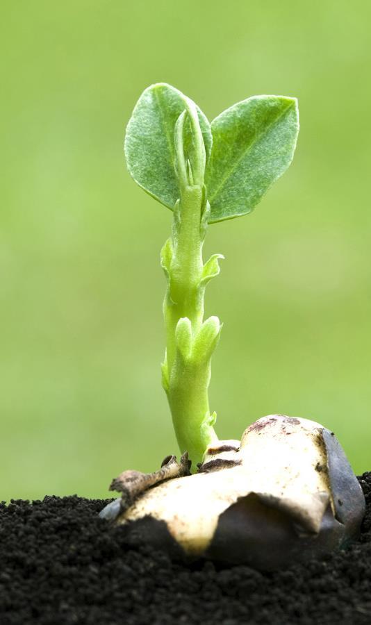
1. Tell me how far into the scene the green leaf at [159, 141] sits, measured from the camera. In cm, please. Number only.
16.4
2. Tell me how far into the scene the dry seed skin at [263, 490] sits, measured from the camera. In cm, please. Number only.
13.9
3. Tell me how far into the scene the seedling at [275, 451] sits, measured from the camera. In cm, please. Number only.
14.6
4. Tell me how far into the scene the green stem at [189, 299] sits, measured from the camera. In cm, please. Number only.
15.8
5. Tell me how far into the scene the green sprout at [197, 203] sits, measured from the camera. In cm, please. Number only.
15.7
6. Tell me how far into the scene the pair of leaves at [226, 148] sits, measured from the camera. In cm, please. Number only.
16.4
